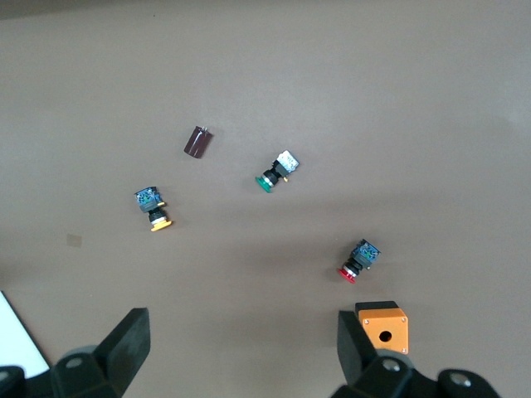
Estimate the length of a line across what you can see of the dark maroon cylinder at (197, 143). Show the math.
Physical span ≈ 5.3 cm
Edge pixels: (191, 155), (205, 128)
Span in the image = √((205 - 191)² + (155 - 128)²) = 30 px
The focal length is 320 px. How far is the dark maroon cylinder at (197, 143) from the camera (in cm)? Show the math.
Depth = focal length × physical span / span in the image = 320 × 5.3 / 30 = 56.5 cm
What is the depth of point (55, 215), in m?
0.624
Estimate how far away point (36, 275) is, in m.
0.643
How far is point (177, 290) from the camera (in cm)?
63.1
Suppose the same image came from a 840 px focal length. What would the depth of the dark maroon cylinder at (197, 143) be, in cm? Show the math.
Depth = focal length × physical span / span in the image = 840 × 5.3 / 30 = 148.4 cm
